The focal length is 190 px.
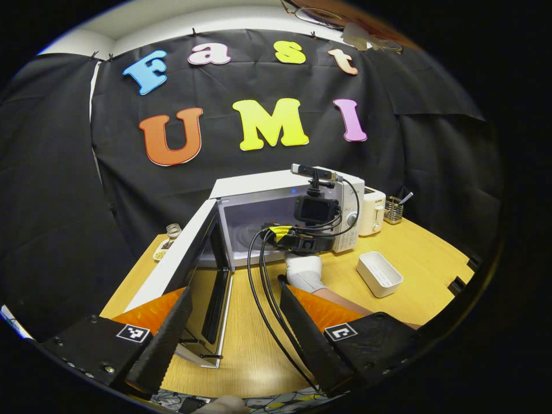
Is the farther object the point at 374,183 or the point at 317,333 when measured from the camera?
the point at 374,183

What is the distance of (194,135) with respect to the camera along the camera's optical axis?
69.5cm

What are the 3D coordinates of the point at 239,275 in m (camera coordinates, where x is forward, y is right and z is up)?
(0.452, -0.091, -0.207)

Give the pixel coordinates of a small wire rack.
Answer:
(394, 210)

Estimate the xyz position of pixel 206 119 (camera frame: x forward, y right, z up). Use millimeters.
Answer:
(696, -290, 450)

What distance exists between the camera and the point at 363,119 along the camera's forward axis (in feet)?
2.821

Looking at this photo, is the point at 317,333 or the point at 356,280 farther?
the point at 356,280

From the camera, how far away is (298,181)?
467mm

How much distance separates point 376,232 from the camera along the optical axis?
60.3cm

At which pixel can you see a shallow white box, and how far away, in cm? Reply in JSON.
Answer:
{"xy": [379, 273], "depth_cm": 39.7}

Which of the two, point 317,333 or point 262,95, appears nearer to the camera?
point 317,333

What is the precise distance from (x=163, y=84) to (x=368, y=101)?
1.106 m

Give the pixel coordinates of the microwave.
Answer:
(284, 215)

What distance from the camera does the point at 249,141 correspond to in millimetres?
790

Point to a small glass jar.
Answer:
[172,232]

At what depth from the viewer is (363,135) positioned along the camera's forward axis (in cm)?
89.1

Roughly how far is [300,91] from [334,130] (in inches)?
11.68

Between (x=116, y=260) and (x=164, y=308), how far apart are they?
847 mm

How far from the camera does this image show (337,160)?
90.5 cm

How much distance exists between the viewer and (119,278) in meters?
0.580

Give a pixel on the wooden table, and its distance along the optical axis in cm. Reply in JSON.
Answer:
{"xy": [247, 339], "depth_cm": 25.7}

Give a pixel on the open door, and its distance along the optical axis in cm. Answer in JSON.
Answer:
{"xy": [187, 261], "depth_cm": 17.8}

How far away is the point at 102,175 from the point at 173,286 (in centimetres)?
81.8
